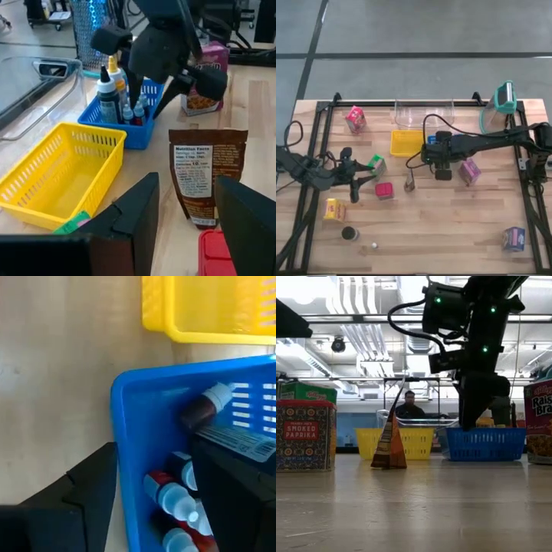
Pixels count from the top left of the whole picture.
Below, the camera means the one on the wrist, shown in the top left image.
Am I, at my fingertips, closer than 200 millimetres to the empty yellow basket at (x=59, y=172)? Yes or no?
No
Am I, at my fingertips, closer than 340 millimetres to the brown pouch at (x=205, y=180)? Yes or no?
Yes
